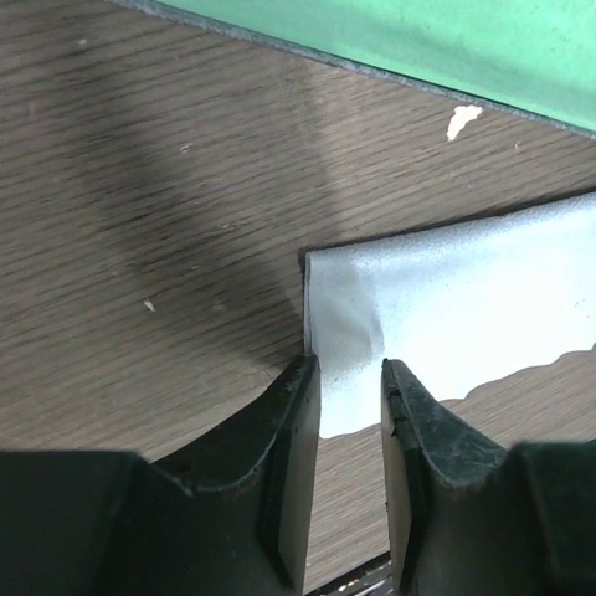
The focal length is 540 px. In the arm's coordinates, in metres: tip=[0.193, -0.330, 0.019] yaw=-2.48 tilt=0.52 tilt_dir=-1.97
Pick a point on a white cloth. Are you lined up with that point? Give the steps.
White cloth: pixel (478, 297)
Spot straight below the gripper: (341, 357)
Offset right in the image ≈ 0.045 m
Offset up in the image ≈ 0.008 m
Image right, in the arm's axes = (cos(yaw), sin(yaw)) = (cos(-2.48), sin(-2.48)) = (-0.789, -0.614)
Image up, in the arm's axes = (-sin(yaw), cos(yaw)) = (0.614, -0.789)
Move = offset right · image right + offset up · image up = 0.045 · (-0.789, -0.614) + 0.008 · (0.614, -0.789) = (-0.031, -0.034) m
New position = tip + move = (0.193, -0.330) + (-0.031, -0.034) = (0.162, -0.364) m
Distance to move = √((-0.031)² + (-0.034)²) = 0.046 m
Lined up (within 0.02 m)? 0.046 ≥ 0.02, so no
